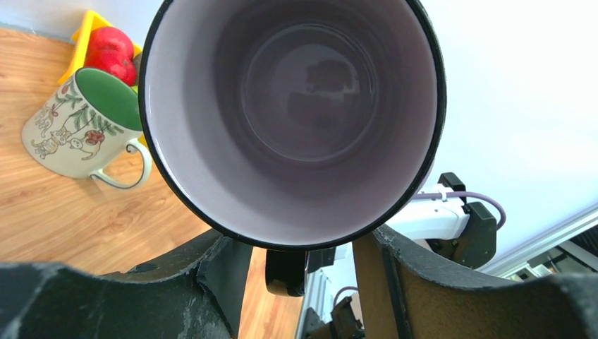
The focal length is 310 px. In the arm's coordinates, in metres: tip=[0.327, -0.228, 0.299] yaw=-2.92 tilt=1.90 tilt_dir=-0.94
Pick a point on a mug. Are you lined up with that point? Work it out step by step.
Mug: pixel (293, 86)
Spot straight below the gripper: below the picture
Error right in the picture ≈ -0.046 m
Error up in the picture ≈ 0.002 m
Picture right, in the arm's axes = (cos(yaw), sin(yaw)) = (cos(-2.92), sin(-2.92)) = (-0.976, -0.220)
Picture up, in the arm's axes = (-sin(yaw), cos(yaw)) = (0.220, -0.976)
Move = error right × picture right + error up × picture up = -0.046 × (-0.976, -0.220) + 0.002 × (0.220, -0.976) = (0.045, 0.008) m
Goal = tip + move = (0.327, -0.228) + (0.045, 0.008) = (0.372, -0.220) m
Length of the move = √(0.045² + 0.008²) = 0.046 m
Lined up (within 0.02 m)? 0.046 ≥ 0.02, so no
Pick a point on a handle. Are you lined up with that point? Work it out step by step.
Handle: pixel (133, 145)
Spot straight below the gripper: below the picture
Error right in the picture ≈ -0.112 m
Error up in the picture ≈ 0.248 m
Picture right, in the arm's axes = (cos(yaw), sin(yaw)) = (cos(-2.92), sin(-2.92)) = (-0.976, -0.220)
Picture up, in the arm's axes = (-sin(yaw), cos(yaw)) = (0.220, -0.976)
Move = error right × picture right + error up × picture up = -0.112 × (-0.976, -0.220) + 0.248 × (0.220, -0.976) = (0.164, -0.217) m
Goal = tip + move = (0.327, -0.228) + (0.164, -0.217) = (0.491, -0.445) m
Length of the move = √(0.164² + (-0.217)²) = 0.272 m
Lined up (within 0.02 m)? 0.272 ≥ 0.02, so no
